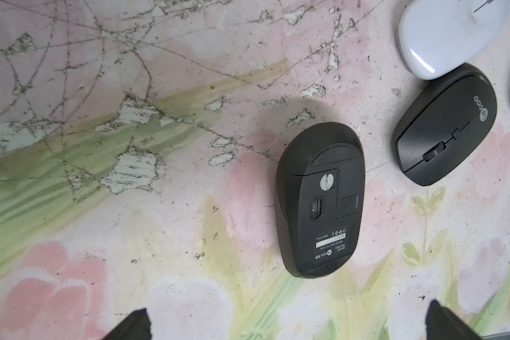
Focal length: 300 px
Q1. How long would the logo-up black mouse at x=321, y=166 be if I held it up to a ruler in inches? Round it. Return JSON.
A1. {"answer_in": 4}

Q2. What is the depth value of the logo-up black mouse at x=321, y=166 in inches? Round it. Return JSON.
A2. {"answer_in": 7}

Q3. How far does the camera sit from the white mouse at x=451, y=21 in inches? Round it. Return JSON.
A3. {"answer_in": 8}

